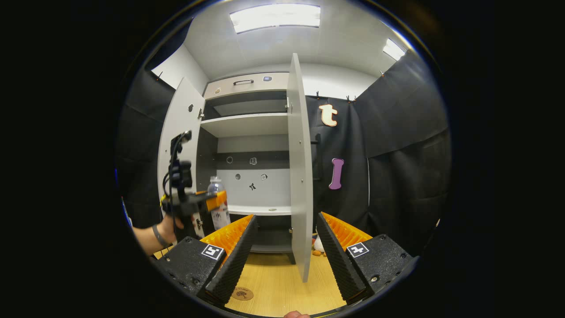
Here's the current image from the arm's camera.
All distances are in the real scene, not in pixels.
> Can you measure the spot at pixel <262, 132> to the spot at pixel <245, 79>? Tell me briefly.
Looks like 418 millimetres.
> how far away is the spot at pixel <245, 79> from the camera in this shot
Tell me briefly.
The camera is 557 millimetres from the spot at pixel <245, 79>.
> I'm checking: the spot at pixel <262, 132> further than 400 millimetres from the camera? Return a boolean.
true
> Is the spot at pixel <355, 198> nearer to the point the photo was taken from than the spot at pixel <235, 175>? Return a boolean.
false
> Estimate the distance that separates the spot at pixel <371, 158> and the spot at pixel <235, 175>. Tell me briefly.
I'd say 1169 millimetres.
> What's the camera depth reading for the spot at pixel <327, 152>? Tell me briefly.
Around 1117 millimetres.
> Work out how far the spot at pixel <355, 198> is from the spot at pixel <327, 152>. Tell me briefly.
Close to 571 millimetres.
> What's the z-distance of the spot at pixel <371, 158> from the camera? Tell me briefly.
Around 1042 millimetres.
